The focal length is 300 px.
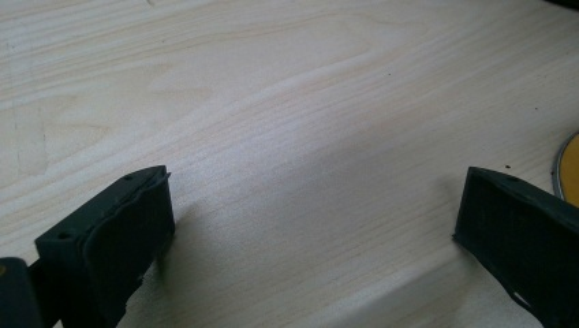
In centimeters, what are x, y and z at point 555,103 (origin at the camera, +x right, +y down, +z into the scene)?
(11.1, -2.6, 12.3)

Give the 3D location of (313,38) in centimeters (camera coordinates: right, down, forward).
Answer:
(1.1, -5.9, 13.8)

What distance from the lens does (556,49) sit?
13.7cm

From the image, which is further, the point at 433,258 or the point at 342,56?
the point at 342,56

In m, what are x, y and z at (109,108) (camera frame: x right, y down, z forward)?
(-0.073, -0.023, 0.119)

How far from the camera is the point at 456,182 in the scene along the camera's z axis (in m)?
0.107

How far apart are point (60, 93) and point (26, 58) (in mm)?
29

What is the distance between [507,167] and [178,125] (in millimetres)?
126

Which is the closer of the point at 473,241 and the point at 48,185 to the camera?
the point at 473,241

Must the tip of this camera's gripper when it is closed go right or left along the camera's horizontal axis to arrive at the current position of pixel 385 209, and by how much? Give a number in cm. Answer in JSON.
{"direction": "right", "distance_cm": 2.4}

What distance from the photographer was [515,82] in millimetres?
128

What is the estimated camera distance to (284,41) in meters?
0.137

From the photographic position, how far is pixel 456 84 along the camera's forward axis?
12.7 centimetres

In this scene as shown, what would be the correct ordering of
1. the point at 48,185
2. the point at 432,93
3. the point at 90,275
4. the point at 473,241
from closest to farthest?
the point at 90,275 → the point at 473,241 → the point at 48,185 → the point at 432,93

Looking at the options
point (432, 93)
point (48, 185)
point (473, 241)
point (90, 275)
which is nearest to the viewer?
point (90, 275)

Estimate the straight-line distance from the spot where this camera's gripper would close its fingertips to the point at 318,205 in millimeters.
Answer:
13

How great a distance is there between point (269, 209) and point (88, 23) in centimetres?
12.9

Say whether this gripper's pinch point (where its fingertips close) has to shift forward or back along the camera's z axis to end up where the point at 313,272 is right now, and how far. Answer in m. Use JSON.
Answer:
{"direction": "back", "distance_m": 0.021}

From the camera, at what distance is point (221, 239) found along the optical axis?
0.318 feet

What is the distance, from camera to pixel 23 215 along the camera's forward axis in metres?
0.099

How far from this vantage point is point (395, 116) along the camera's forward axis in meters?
0.119

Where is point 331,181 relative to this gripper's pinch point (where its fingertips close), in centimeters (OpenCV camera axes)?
(0.5, -0.1, -0.7)

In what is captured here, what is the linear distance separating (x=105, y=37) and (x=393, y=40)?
0.135 m

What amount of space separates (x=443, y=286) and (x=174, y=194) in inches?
3.66

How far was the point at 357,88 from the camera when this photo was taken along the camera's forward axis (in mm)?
125

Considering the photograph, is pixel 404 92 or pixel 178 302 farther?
pixel 404 92

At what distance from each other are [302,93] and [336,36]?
0.126 feet
